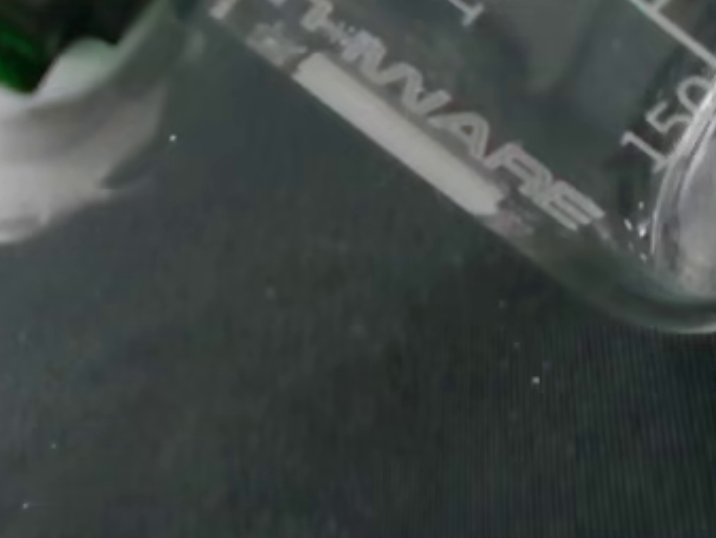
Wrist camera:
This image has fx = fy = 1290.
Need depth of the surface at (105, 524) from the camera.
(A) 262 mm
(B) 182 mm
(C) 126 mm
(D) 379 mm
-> B
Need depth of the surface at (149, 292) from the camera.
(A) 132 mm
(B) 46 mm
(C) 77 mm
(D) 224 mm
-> D
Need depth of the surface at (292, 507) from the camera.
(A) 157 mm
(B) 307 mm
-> A
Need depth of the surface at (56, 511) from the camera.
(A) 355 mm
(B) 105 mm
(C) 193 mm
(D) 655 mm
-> C
